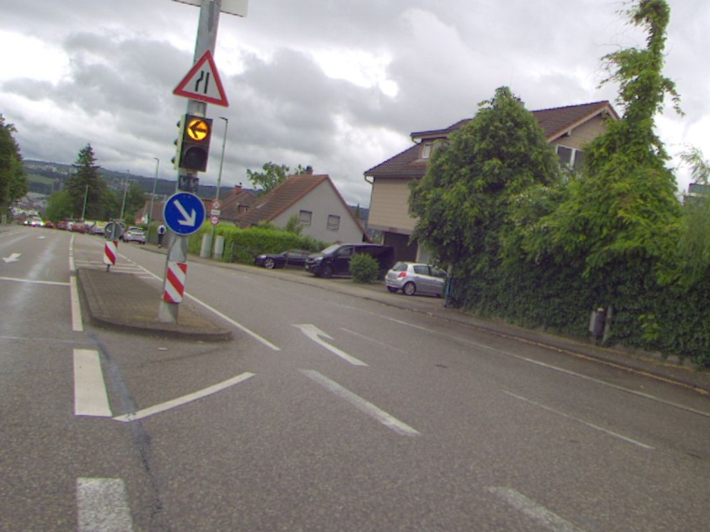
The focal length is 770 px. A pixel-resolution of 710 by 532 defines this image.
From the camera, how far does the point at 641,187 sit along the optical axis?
18.8m

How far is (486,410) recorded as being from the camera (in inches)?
342

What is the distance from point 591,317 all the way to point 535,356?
492 centimetres

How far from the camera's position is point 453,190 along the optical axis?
25.8m

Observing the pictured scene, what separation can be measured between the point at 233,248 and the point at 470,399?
39.6 meters

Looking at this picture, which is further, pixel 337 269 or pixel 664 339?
pixel 337 269

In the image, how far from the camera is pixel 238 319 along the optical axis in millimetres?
14948

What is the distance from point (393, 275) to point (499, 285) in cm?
1016

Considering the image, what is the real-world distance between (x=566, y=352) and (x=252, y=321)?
27.4ft

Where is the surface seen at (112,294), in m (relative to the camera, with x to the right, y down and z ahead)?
(-4.61, 0.51, 15.20)

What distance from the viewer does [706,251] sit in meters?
15.0

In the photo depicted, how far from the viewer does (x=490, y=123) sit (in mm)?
26907

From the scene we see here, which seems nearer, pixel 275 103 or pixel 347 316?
pixel 275 103

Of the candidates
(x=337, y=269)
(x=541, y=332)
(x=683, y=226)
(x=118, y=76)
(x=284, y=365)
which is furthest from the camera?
(x=337, y=269)

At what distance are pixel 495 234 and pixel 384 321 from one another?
6.85 meters

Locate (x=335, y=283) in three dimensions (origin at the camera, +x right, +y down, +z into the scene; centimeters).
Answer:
(-92, 84, 3963)

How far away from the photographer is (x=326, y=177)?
58024 mm

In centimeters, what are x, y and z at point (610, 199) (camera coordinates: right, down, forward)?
(655, -164, 1916)

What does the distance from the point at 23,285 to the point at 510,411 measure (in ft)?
36.0

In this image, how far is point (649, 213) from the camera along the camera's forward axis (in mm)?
18741

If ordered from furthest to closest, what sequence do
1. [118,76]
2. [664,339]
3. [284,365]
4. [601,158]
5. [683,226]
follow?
[601,158] > [664,339] > [683,226] > [118,76] > [284,365]

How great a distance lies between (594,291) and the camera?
804 inches

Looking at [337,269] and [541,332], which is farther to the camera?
[337,269]
